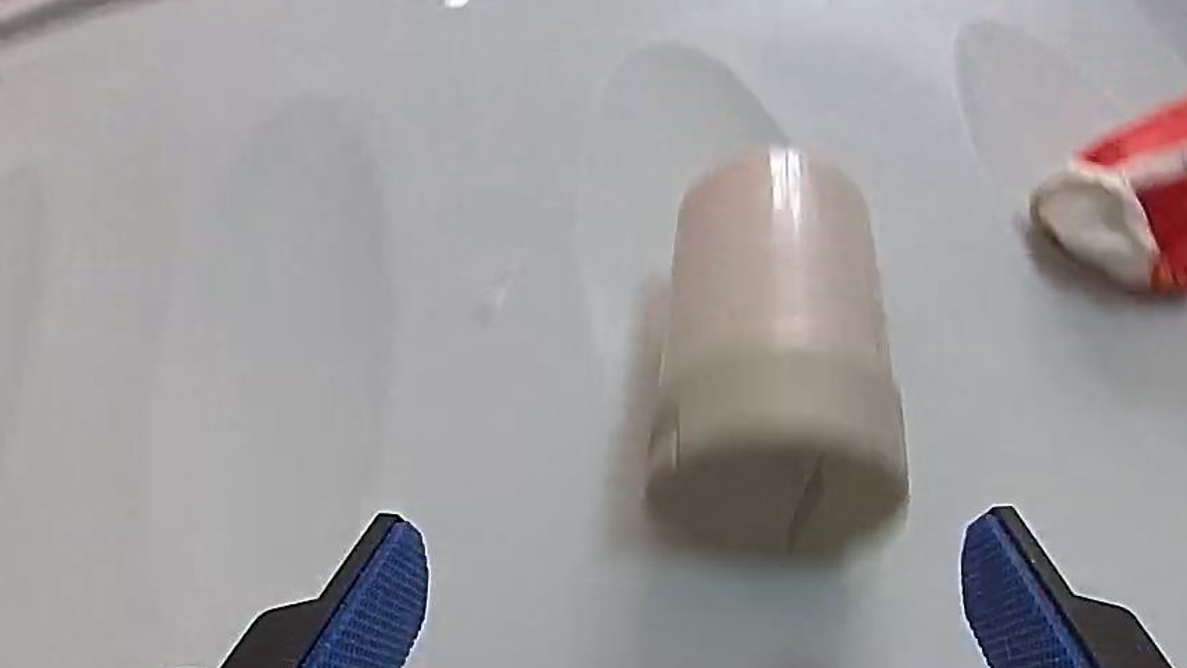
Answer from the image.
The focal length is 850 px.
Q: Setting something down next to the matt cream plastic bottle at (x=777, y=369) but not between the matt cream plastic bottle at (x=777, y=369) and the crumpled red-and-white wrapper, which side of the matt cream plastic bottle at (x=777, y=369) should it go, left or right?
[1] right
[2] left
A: [2]
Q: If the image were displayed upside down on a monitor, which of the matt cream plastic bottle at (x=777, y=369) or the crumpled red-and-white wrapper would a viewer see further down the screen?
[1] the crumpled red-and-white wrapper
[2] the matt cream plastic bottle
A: [1]
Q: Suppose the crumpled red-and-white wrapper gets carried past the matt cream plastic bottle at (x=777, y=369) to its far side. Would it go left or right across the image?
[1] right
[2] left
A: [2]
